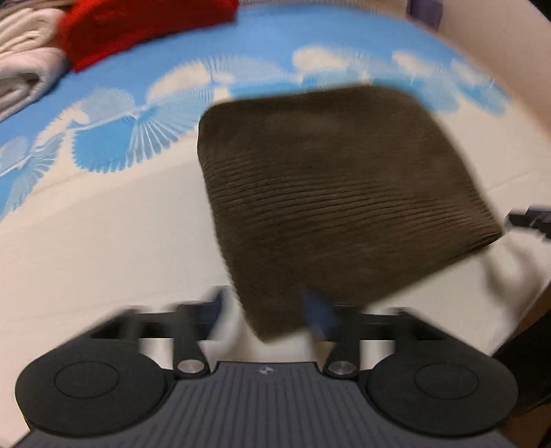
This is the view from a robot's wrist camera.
viewer distance to pixel (483, 202) - 244mm
pixel (471, 228) camera distance - 208mm
estimated depth of pixel (298, 179) - 231mm
farther one between pixel (334, 52) and pixel (198, 207) - pixel (334, 52)
distant one of pixel (383, 372), pixel (439, 82) - pixel (439, 82)
range pixel (471, 228) to pixel (198, 207) - 306mm
